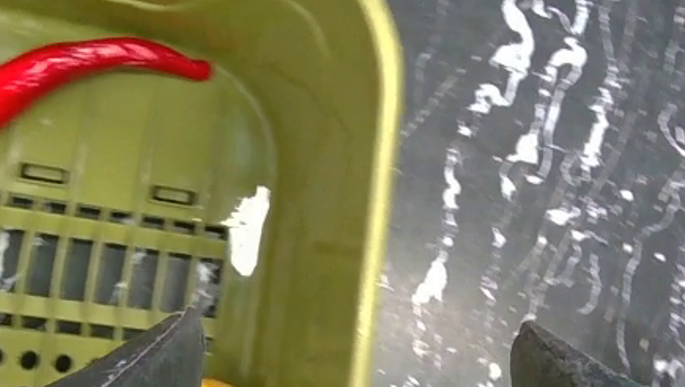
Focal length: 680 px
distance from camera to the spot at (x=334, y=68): 27.7 centimetres
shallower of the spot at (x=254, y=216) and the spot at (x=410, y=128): the spot at (x=254, y=216)
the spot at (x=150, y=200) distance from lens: 35.4 centimetres
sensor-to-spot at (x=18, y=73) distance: 31.7 centimetres
